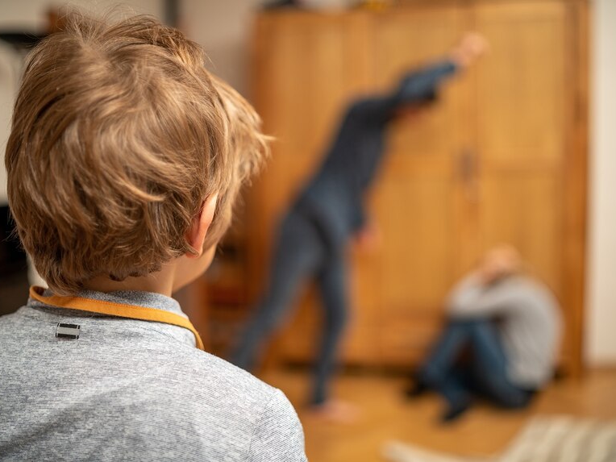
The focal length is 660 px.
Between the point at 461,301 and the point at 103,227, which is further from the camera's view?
the point at 461,301

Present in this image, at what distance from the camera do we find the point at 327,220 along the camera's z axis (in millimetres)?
2915

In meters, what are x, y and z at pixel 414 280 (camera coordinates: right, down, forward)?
(0.54, 0.25, 3.39)

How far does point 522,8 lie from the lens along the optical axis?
3.16m

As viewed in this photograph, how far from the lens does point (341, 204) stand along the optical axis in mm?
3002

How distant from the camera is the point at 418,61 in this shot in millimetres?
3276

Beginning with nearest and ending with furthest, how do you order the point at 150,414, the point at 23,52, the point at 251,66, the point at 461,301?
the point at 150,414 < the point at 23,52 < the point at 461,301 < the point at 251,66

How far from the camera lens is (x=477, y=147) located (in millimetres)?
3259

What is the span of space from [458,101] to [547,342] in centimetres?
122

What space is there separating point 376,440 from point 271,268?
3.00 feet

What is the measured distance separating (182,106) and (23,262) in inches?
40.4

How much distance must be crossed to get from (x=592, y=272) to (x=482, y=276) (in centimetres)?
76

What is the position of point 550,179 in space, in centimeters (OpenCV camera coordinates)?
(117, -25, 322)

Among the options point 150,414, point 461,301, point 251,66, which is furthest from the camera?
point 251,66

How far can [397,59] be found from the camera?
330 cm

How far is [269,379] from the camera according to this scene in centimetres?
340

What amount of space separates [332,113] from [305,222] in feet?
2.35

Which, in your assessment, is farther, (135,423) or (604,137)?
(604,137)

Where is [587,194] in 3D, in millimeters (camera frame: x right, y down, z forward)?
(1338, -174, 3181)

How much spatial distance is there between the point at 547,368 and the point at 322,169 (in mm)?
1386

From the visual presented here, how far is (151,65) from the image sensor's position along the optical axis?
629mm

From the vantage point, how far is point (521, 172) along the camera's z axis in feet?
10.6

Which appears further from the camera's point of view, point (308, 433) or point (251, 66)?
point (251, 66)
